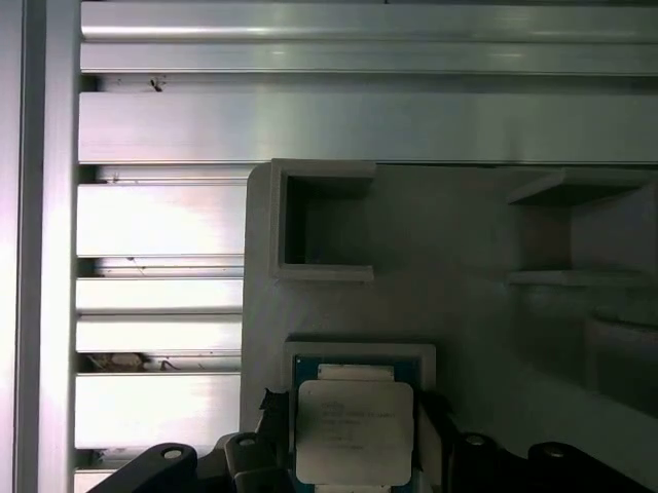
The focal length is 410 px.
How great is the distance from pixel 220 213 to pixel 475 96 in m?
0.121

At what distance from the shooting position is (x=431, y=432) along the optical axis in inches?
5.08

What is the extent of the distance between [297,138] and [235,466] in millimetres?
127

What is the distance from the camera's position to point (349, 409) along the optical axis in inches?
5.91

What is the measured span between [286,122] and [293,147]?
0.011 m

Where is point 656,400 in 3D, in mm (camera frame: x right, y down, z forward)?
(110, 50, 135)

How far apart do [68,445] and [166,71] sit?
0.164 m

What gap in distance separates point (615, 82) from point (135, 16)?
21.3 centimetres

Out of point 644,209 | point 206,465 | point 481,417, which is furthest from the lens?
point 481,417

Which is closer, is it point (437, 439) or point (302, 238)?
point (437, 439)

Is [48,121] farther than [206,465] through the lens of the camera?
Yes

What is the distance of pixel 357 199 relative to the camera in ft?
0.547

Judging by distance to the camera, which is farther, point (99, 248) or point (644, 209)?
point (99, 248)

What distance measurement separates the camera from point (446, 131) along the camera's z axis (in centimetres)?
17.5

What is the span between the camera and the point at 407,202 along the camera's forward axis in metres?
0.168

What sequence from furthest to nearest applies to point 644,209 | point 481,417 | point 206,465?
point 481,417 → point 644,209 → point 206,465

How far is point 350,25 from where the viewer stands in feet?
0.580

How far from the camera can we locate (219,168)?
174 mm

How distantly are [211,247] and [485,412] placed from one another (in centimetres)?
13.2

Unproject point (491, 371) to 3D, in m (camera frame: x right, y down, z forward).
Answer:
(0.067, 0.049, 0.166)

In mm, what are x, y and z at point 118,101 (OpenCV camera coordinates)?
(-89, -65, 173)

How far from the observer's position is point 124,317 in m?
0.171

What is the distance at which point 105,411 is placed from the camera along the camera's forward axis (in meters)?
0.169
